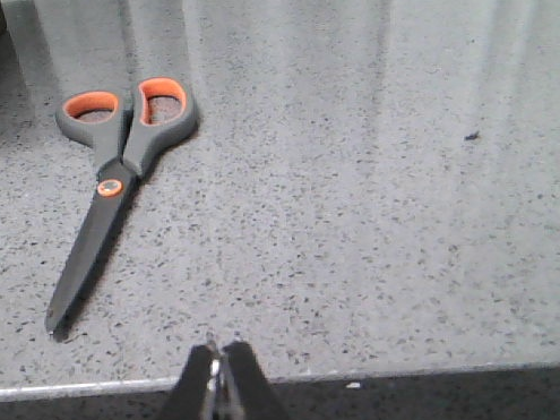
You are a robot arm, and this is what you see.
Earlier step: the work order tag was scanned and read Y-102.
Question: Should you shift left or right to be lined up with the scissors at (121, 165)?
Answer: left

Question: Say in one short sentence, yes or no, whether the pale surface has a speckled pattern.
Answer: Yes, the pale surface is covered in dark speckles.

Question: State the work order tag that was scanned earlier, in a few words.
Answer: Y-102

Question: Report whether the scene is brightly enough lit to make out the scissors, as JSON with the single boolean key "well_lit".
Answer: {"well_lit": true}

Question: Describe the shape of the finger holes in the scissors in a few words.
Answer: Rounded oval loops

